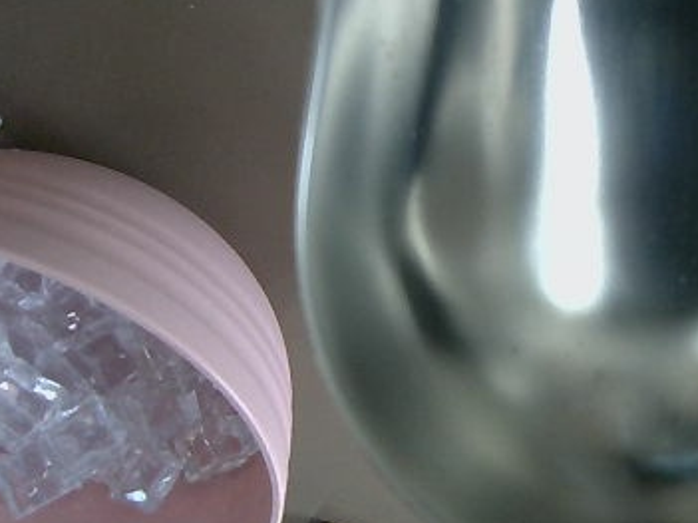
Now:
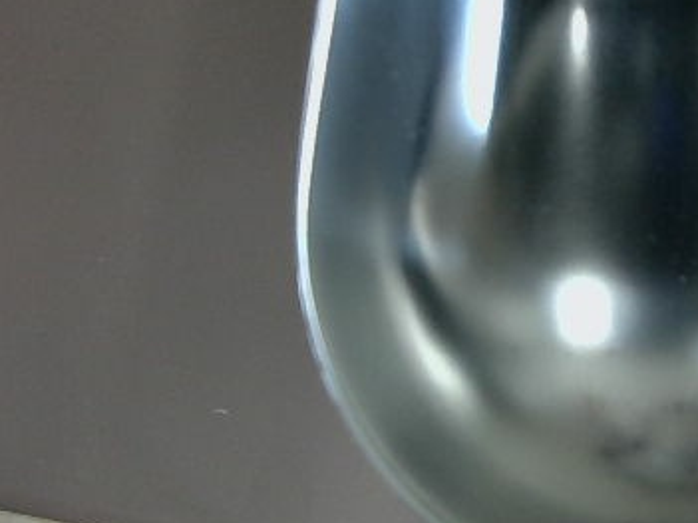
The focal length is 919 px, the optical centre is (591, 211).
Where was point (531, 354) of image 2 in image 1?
moved
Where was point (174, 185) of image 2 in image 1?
hidden
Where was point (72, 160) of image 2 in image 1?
hidden
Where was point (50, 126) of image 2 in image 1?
hidden
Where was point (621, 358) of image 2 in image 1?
moved
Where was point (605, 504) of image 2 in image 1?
moved
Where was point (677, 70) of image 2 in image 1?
moved
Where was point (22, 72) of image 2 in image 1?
hidden
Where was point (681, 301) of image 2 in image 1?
moved
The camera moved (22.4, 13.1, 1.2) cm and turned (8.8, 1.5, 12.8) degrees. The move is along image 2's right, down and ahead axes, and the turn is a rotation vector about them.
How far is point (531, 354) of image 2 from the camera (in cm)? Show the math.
Same point in image 1: it moved, so can't triangulate
Depth by eye ≈ 14.7 cm
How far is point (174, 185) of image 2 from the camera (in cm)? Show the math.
Same point in image 1: hidden, so can't triangulate
Depth by eye ≈ 38.2 cm
